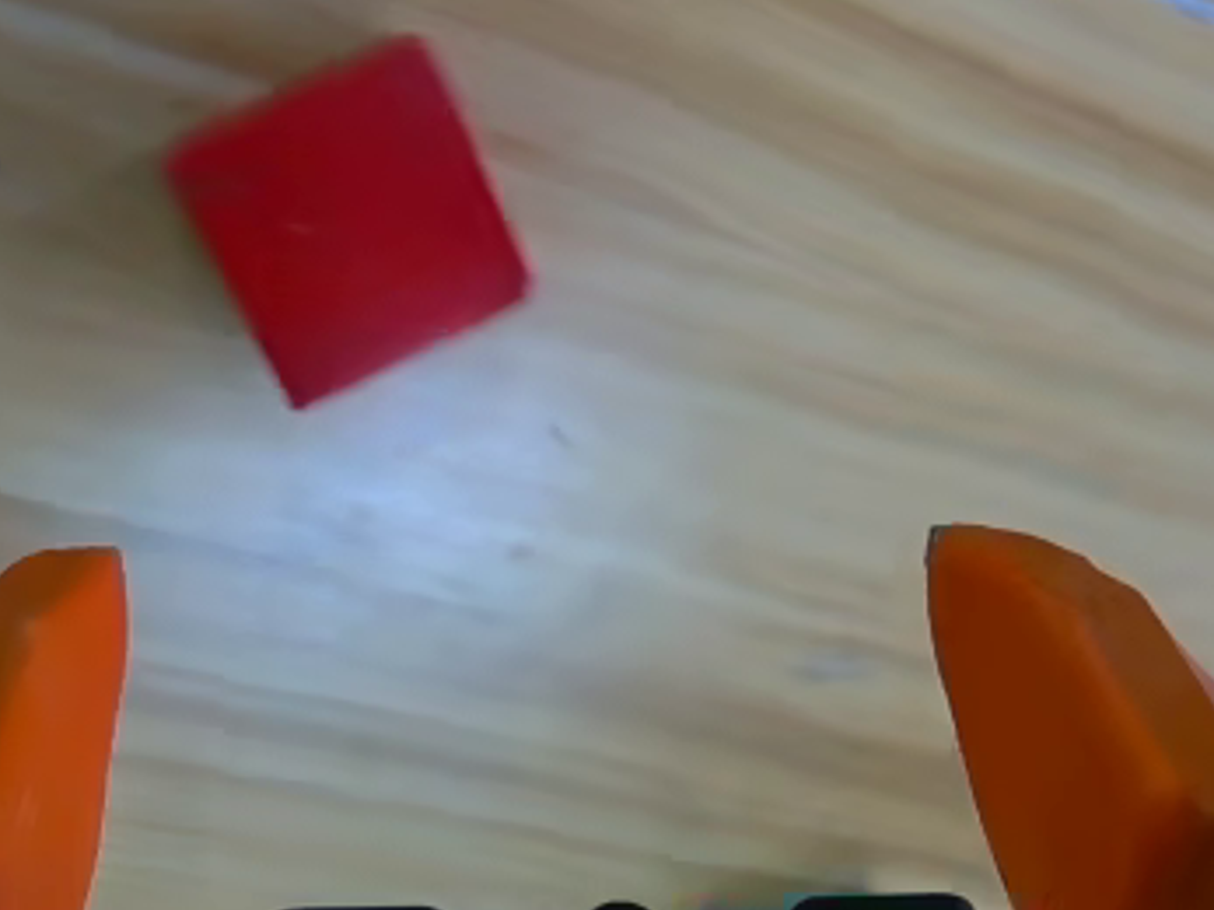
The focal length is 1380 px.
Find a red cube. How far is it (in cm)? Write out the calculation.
Pixel: (344, 204)
Edges: (288, 89), (417, 349)
Apparent size = sqrt((417 - 288)^2 + (349 - 89)^2) = 290 px
Physical size: about 4.0 cm
Distance from the camera = focal length * physical size / apparent size = 1380 * 4.0 / 290 = 19.0 cm
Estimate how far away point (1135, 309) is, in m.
0.264
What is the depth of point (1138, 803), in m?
0.099
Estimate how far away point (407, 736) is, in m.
0.265
